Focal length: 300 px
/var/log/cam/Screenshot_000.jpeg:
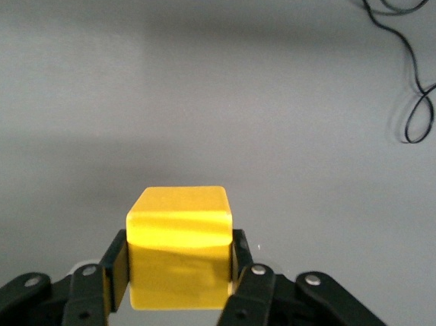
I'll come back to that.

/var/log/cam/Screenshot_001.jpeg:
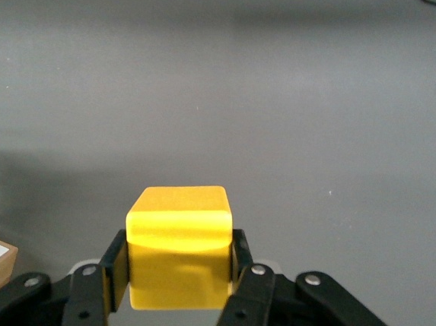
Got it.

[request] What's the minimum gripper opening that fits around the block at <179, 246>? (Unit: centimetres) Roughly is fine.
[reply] 5
